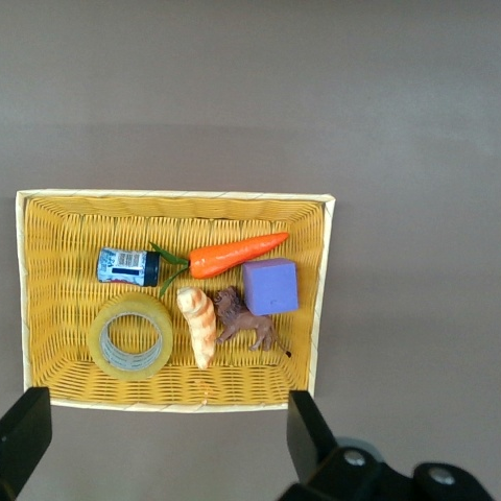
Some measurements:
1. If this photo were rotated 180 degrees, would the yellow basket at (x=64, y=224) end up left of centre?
No
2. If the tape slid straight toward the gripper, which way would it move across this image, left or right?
Right
